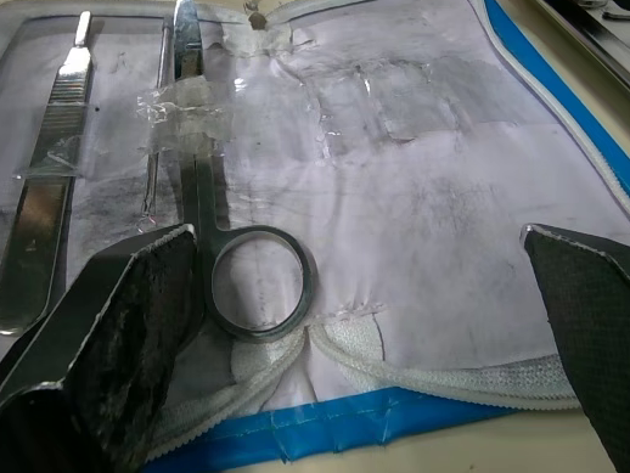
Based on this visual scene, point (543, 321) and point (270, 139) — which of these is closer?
point (543, 321)

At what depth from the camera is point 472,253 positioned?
104 mm

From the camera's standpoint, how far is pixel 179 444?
0.262 feet

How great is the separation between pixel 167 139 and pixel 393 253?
0.212 ft

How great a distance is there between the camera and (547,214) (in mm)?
112

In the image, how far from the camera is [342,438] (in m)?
0.08

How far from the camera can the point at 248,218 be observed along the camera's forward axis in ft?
0.36

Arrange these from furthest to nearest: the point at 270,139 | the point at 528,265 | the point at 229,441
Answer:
the point at 270,139
the point at 528,265
the point at 229,441

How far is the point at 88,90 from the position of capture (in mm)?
134

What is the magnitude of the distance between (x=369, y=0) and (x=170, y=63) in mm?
78

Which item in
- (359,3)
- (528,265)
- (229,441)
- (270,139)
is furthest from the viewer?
(359,3)

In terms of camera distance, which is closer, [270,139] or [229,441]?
[229,441]

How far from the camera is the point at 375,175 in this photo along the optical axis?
0.384ft

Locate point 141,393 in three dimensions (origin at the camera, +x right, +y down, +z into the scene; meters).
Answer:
(-0.026, 0.024, 0.073)

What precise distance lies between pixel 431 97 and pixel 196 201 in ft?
0.24

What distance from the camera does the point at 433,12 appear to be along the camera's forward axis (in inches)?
6.59

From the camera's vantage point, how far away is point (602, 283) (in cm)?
7.3

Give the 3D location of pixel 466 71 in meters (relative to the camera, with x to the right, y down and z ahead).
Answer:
(0.047, -0.052, 0.147)

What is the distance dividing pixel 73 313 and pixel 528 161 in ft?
0.36

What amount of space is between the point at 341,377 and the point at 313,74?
93mm

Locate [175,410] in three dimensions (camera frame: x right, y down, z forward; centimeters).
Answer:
(-2.4, 2.9, 8.2)

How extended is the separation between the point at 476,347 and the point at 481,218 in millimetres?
32

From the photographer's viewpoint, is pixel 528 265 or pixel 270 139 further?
pixel 270 139
